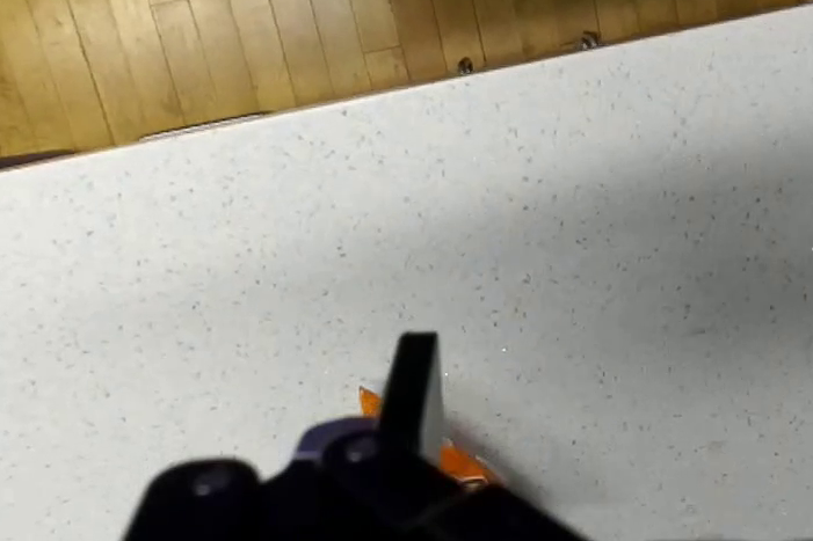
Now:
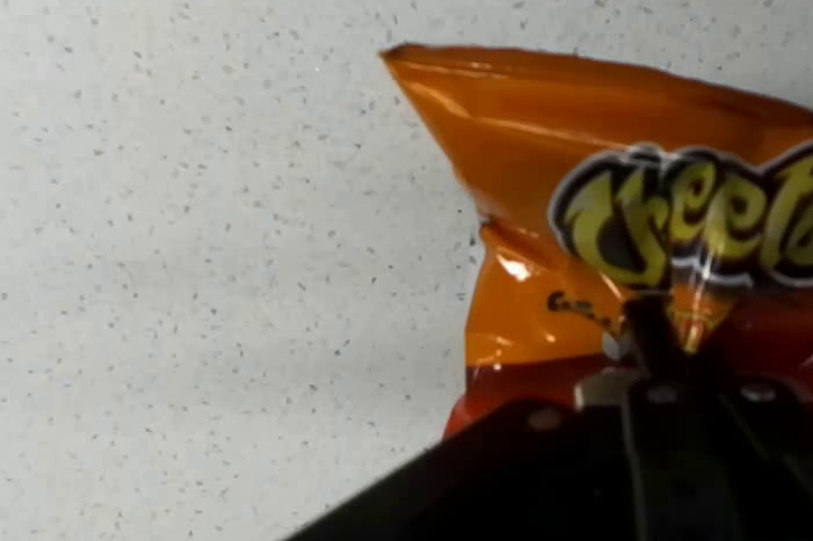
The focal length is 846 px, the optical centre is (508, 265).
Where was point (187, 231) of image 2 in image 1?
[275, 451]
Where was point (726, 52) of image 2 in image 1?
[606, 298]
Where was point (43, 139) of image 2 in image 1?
[174, 406]
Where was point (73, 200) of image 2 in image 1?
[196, 442]
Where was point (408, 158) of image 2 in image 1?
hidden
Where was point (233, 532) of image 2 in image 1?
out of view
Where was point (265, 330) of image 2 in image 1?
hidden
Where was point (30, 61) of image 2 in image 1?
[166, 359]
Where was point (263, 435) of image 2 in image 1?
out of view
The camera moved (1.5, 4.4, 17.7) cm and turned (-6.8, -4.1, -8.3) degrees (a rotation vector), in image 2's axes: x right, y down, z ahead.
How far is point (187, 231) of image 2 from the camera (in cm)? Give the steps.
Same point in image 1: (275, 451)
Lens distortion: small
Corrected for the turn = (275, 451) rotated by (6.8, 4.1, 8.3) degrees = (326, 316)
Disparity in x = 326 - 187 = 139 px
Pixels from centre = 326 - 508 = -182 px
Depth = (focal length * move right - pixels from centre * move ahead) / disparity = (846 * 1.5 - (-182) * 17.7) / 139 = (1269 - (-3221.4)) / 139 = 4490.4 / 139 = 32.3 cm
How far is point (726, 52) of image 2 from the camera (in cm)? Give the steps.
Same point in image 1: (606, 298)
Lens distortion: small
Corrected for the turn = (606, 298) rotated by (6.8, 4.1, 8.3) degrees = (669, 216)
Disparity in y = 216 - 52 = 164 px
Pixels from centre = 216 - 265 = -49 px
Depth = (focal length * move down - pixels from centre * move ahead) / disparity = (846 * 4.4 - (-49) * 17.7) / 164 = (3722.4 - (-867.3)) / 164 = 4589.7 / 164 = 28.0 cm
